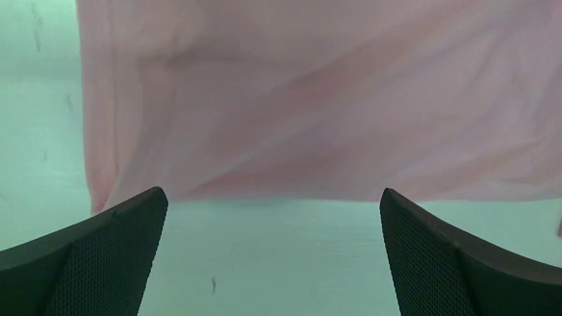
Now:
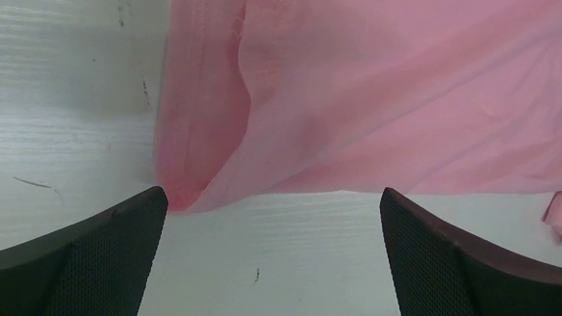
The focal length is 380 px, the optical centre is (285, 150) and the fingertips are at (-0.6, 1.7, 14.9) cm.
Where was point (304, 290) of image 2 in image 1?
[271, 302]
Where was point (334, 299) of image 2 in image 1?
[307, 313]
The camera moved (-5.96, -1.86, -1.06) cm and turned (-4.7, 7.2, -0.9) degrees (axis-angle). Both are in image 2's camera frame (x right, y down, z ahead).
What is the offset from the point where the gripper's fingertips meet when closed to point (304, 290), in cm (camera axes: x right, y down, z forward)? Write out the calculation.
Same point in image 1: (271, 302)
Lens distortion: small
With the camera's turn undone = (271, 302) rotated by (4.7, -7.2, 0.9) degrees = (222, 268)
Parallax in x = 222 - 304 = -82 px
Pixels from centre = 222 - 285 = -63 px
Depth = (focal length * move right - pixels from centre * move ahead) / parallax = (380 * (-5.96) - (-63) * (-1.06)) / (-82) = (-2264.8 - 66.78) / (-82) = -2331.58 / (-82) = 28.4 cm
Right of the camera = (x - centre x) * depth / focal length = (304 - 285) * 28.4 / 380 = 1.4 cm
Down from the camera = (y - centre y) * depth / focal length = (290 - 150) * 28.4 / 380 = 10.5 cm
Offset = (right, down, depth) - fingertips = (1.4, 10.5, 28.4) - (-0.6, 1.7, 14.9) = (2.0, 8.8, 13.5) cm
If I closed now, would that point be between the fingertips? no
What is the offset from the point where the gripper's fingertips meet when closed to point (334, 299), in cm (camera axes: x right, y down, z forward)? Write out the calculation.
Same point in image 1: (307, 313)
Lens distortion: small
With the camera's turn undone = (307, 313) rotated by (4.7, -7.2, 0.9) degrees = (257, 277)
Parallax in x = 257 - 334 = -77 px
Pixels from centre = 257 - 285 = -28 px
Depth = (focal length * move right - pixels from centre * move ahead) / parallax = (380 * (-5.96) - (-28) * (-1.06)) / (-77) = (-2264.8 - 29.68) / (-77) = -2294.48 / (-77) = 29.8 cm
Right of the camera = (x - centre x) * depth / focal length = (334 - 285) * 29.8 / 380 = 3.8 cm
Down from the camera = (y - centre y) * depth / focal length = (299 - 150) * 29.8 / 380 = 11.7 cm
Offset = (right, down, depth) - fingertips = (3.8, 11.7, 29.8) - (-0.6, 1.7, 14.9) = (4.4, 10.0, 14.9) cm
If I closed now, would that point be between the fingertips? no
